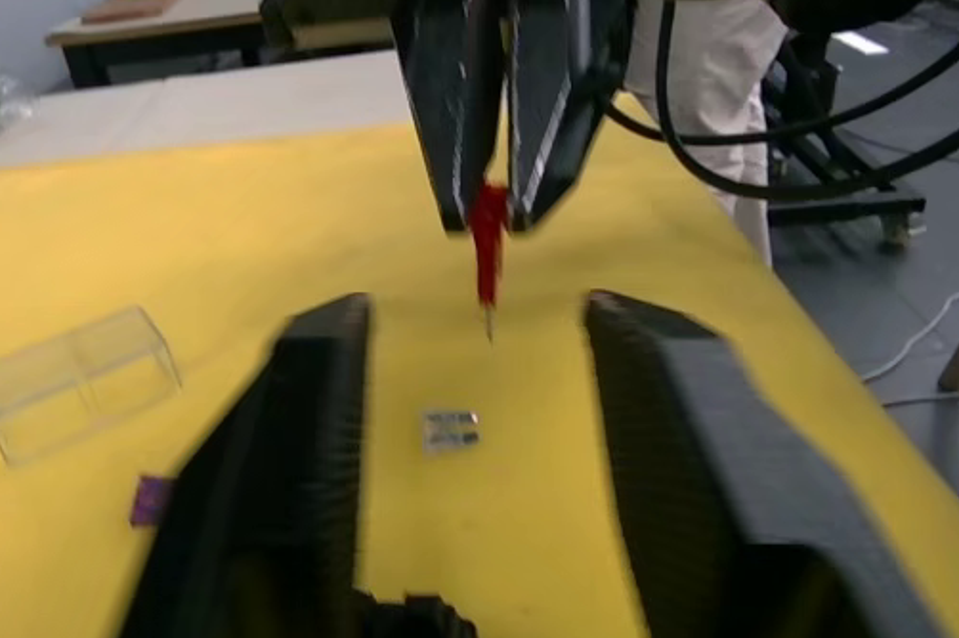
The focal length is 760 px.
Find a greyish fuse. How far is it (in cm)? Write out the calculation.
Position in the image: (449, 428)
Opposite edges: (423, 431), (478, 431)
Span in pixels = 478 - 423 = 55 px
Real span ≈ 1.8 cm
Depth = focal length × real span / span in pixels = 760 × 1.8 / 55 = 24.9 cm
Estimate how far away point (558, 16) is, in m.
0.11
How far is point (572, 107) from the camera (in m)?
0.10
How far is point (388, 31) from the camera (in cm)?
16.2
